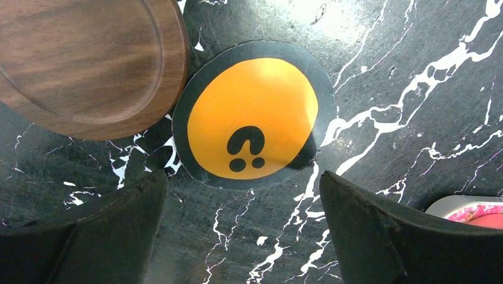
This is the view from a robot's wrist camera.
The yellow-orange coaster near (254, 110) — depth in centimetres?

13 cm

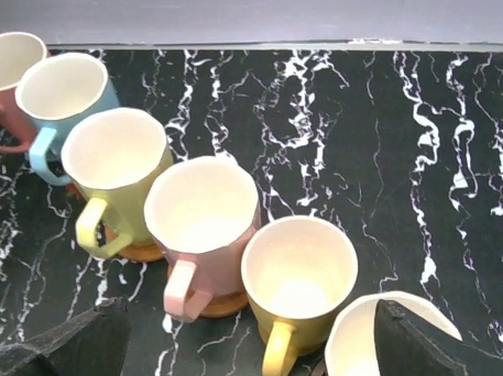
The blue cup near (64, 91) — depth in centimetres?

43 cm

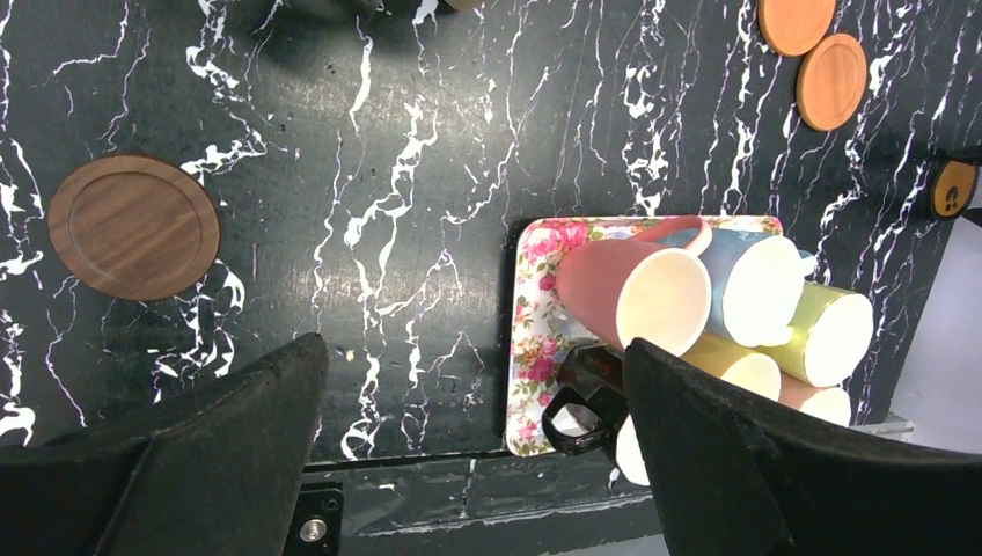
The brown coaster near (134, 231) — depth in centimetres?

30 cm

